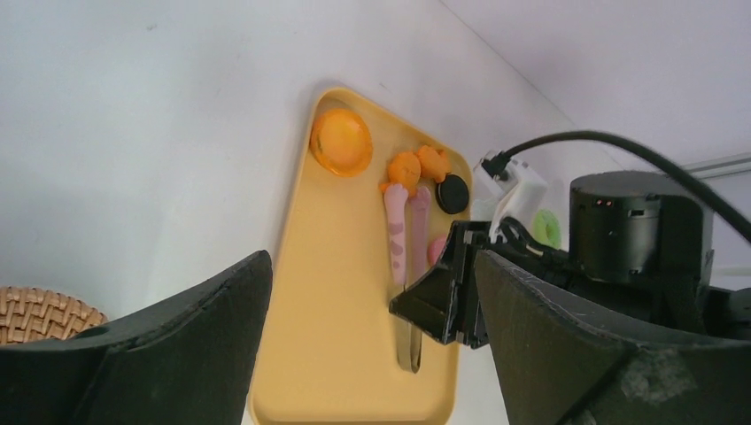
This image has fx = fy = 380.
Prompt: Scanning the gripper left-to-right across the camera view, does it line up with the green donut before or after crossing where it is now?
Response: After.

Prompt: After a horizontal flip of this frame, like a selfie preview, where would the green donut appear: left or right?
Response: Left.

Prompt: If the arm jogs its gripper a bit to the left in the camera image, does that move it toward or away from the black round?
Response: Away from.

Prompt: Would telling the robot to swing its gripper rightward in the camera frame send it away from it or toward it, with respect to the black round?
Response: Toward it.

